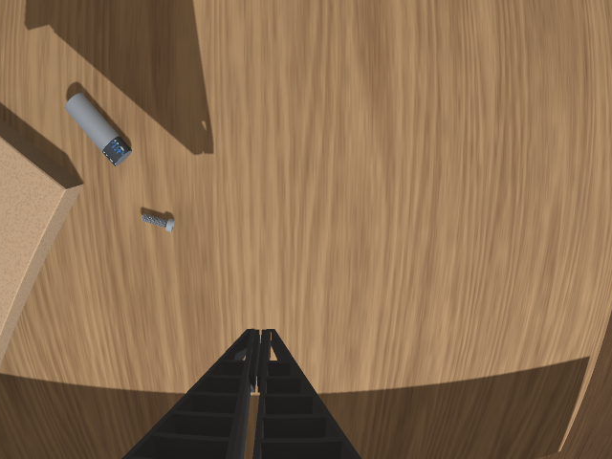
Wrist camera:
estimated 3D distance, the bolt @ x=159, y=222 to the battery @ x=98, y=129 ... 2.6 inches
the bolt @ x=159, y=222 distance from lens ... 9.1 inches
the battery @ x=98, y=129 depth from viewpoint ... 8.1 inches
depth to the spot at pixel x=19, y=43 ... 7.8 inches
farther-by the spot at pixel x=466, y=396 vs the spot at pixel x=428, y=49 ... 2.5 inches
